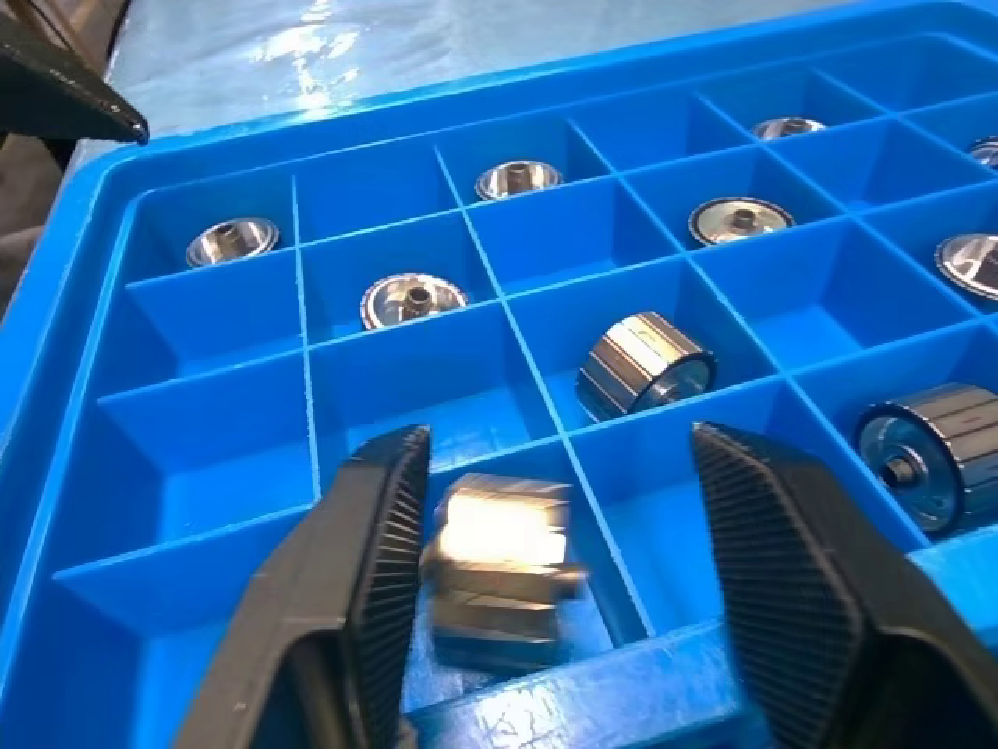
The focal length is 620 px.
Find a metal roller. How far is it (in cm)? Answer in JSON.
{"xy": [643, 365], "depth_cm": 16.0}
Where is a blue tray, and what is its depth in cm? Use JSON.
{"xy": [184, 406], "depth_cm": 15.8}
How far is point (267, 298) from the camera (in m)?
0.20
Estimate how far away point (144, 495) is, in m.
0.16
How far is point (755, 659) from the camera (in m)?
0.08
